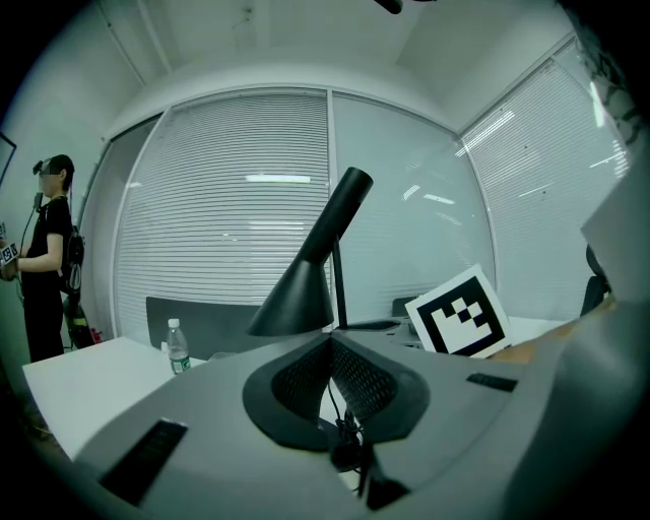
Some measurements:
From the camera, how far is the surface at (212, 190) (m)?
Approx. 0.566 m
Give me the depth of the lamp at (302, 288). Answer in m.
Approx. 0.197 m
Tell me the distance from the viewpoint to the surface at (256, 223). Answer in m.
Approx. 0.590 m
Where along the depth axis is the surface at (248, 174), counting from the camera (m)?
Approx. 0.603 m
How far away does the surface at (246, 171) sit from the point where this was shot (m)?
Approx. 0.602 m
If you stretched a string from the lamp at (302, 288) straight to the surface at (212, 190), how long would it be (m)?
Approx. 0.701 m
